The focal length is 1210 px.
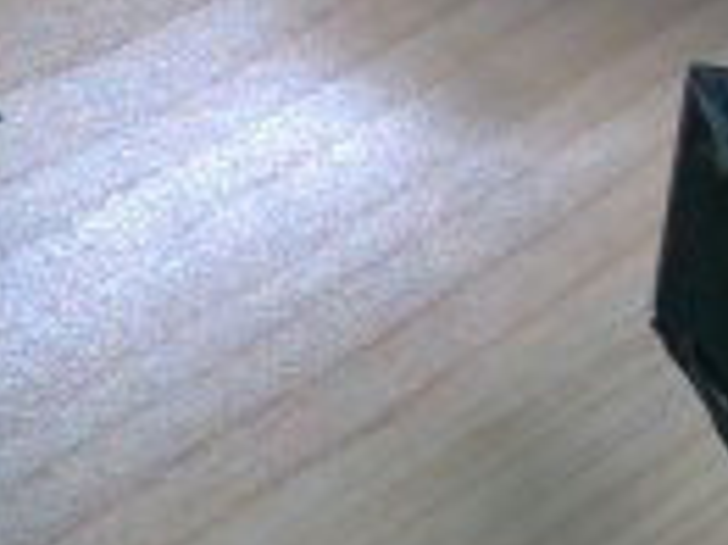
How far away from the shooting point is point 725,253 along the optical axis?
0.301ft

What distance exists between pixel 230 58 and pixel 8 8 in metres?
0.023

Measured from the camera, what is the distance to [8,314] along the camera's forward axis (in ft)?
0.345

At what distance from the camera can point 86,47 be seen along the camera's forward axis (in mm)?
117

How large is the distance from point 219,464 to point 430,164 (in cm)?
3.9

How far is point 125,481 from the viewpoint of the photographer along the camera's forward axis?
0.104 m

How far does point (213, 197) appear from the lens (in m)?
0.117

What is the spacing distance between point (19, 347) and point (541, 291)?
53 mm

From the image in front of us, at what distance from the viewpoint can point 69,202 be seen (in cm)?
11.1

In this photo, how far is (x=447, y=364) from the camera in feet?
0.390

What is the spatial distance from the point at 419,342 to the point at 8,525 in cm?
4.2

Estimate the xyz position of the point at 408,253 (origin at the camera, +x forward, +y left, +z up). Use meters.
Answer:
(0.122, -0.004, 0.002)

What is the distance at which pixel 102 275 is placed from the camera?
109 mm

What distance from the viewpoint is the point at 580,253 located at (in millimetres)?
129

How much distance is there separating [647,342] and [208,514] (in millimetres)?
50

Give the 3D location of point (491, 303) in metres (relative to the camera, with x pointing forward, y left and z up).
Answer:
(0.123, -0.012, -0.003)

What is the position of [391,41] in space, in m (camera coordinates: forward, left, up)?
(0.131, -0.003, 0.025)
